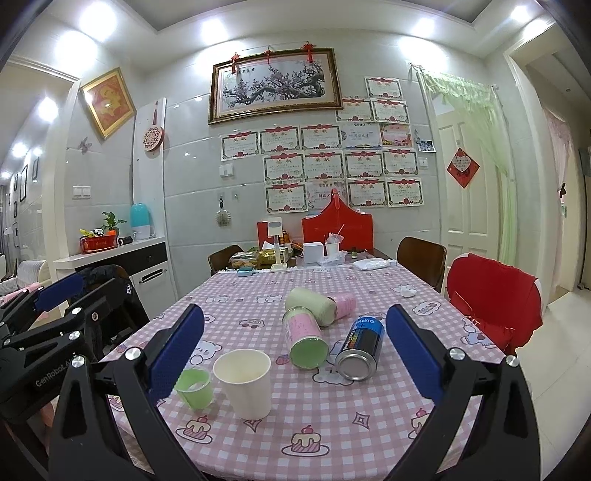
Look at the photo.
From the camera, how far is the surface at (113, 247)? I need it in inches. Close to 42.2 in.
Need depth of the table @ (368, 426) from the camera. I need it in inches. About 8.0 in from the camera.
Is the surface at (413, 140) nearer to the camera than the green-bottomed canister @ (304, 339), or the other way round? The green-bottomed canister @ (304, 339) is nearer.
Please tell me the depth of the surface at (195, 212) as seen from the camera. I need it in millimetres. 1540 mm or so.
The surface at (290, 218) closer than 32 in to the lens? Nope.
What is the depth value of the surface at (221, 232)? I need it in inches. The depth is 60.8 in.
